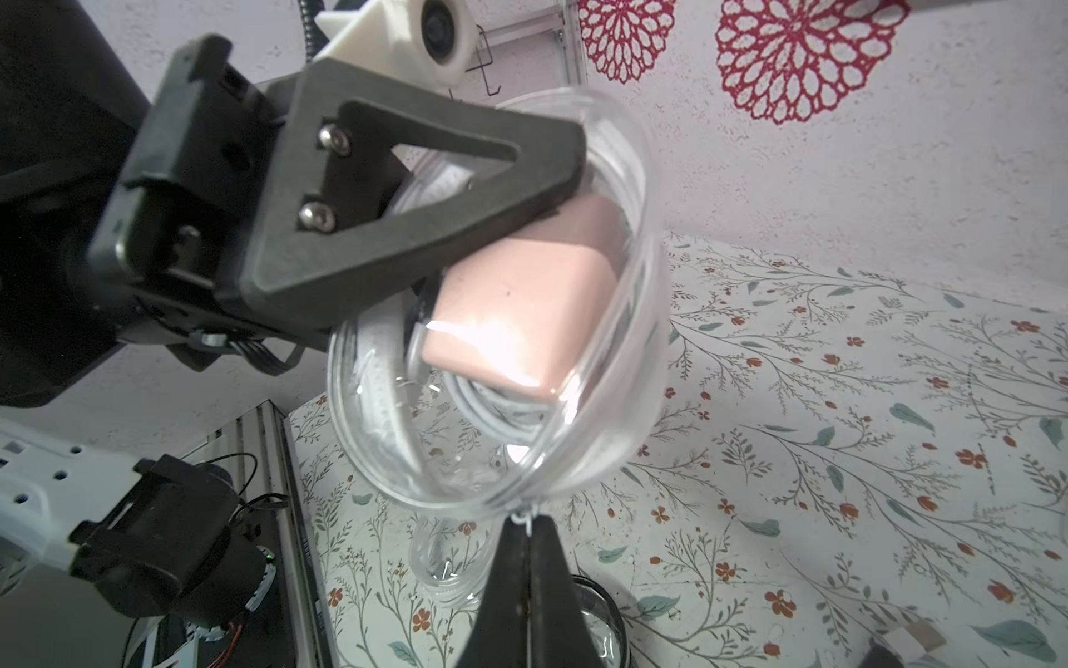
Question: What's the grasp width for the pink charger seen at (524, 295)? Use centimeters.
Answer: approx. 3.7 centimetres

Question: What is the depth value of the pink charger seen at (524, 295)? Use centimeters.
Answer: approx. 8.7 centimetres

